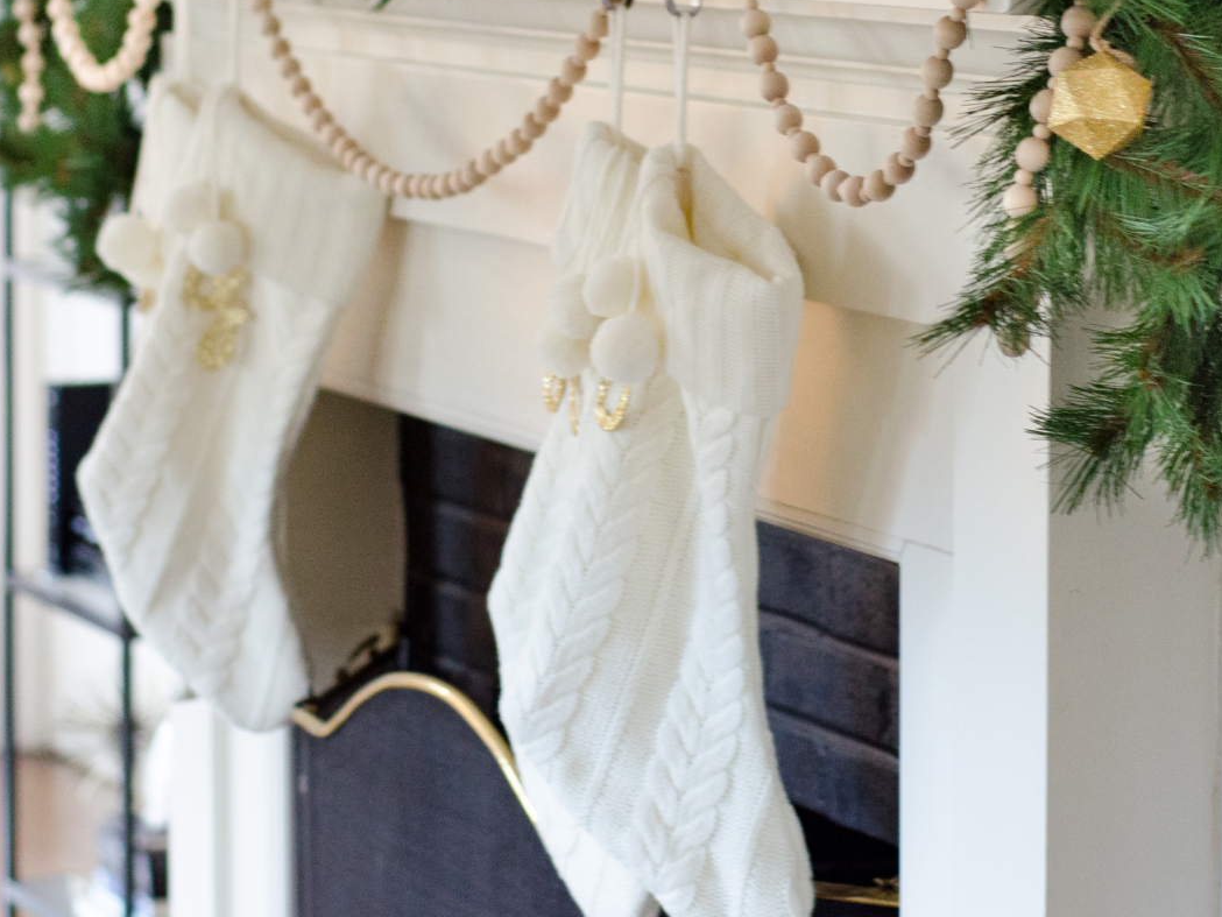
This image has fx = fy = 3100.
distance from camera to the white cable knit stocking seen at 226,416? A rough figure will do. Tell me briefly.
Maybe 2.6 metres.

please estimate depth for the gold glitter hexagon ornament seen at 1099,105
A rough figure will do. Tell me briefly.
I'd say 1.8 metres.

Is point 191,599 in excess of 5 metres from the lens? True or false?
false

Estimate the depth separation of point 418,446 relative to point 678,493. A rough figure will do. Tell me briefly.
Point 418,446 sits 0.7 metres further back.

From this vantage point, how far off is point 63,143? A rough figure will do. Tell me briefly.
Looks like 2.9 metres.

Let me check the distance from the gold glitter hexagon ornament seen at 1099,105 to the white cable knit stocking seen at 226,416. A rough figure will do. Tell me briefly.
It comes to 1.1 metres.

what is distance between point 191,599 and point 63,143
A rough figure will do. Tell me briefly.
I get 0.5 metres.

